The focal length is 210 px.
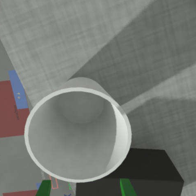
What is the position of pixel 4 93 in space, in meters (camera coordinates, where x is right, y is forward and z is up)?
(-0.112, 0.248, 0.005)

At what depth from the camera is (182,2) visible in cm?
22.4

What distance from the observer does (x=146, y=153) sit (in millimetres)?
270

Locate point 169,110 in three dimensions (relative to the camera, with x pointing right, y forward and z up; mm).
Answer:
(88, 264, -16)

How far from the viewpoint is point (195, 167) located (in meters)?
0.29

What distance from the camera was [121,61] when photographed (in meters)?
0.24

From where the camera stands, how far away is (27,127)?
16.4 cm

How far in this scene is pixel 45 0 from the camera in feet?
0.71

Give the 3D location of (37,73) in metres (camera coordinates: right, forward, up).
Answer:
(-0.070, 0.241, 0.028)

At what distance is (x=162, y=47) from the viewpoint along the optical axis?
9.38 inches

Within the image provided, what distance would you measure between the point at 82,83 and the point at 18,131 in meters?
0.13

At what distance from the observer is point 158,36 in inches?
9.23

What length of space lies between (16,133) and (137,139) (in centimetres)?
15.7

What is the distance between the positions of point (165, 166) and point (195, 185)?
0.09m

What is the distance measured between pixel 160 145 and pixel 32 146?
174mm

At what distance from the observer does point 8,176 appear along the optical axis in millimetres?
286
